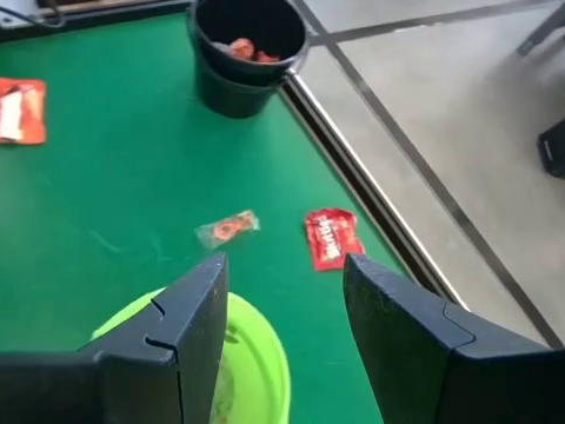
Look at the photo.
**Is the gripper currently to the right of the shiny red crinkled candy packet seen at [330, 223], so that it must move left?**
nope

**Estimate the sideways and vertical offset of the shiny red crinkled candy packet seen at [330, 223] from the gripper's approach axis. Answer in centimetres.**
8.0 cm to the right, 13.1 cm down

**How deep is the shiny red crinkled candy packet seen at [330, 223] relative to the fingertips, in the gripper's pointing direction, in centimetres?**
35.5 cm

